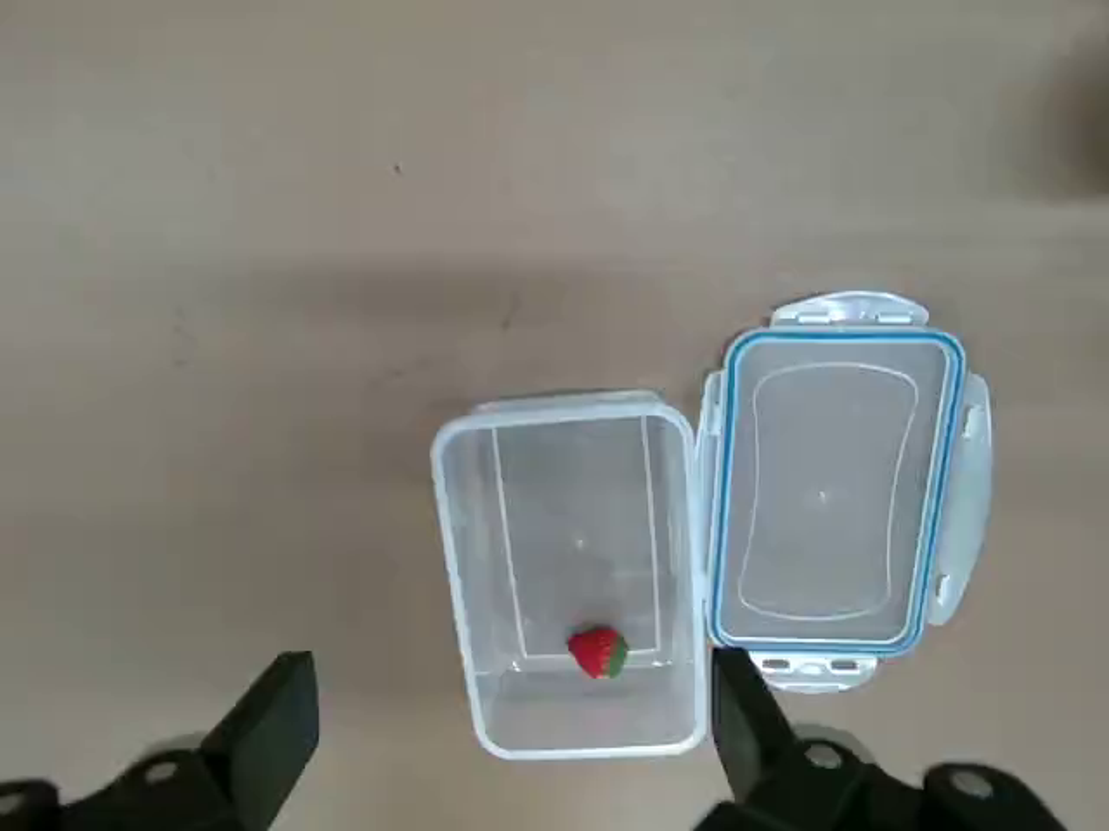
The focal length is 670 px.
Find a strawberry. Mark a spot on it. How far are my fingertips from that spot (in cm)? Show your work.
Where the fingertips would meet: pixel (520, 653), depth ≈ 15.6 cm
Strawberry: pixel (598, 648), depth ≈ 41.6 cm
Forward = object depth − fingertip depth = 41.6 − 15.6 = 26.0 cm
Right of the fingertips ≈ 3.5 cm
Down from the fingertips ≈ 8.8 cm
Total distance = √(forward² + right² + down²) = √(26.0² + 3.5² + 8.8²) = 27.7 cm
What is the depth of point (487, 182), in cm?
35.7
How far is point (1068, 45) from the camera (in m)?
0.323
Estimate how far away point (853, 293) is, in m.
0.357
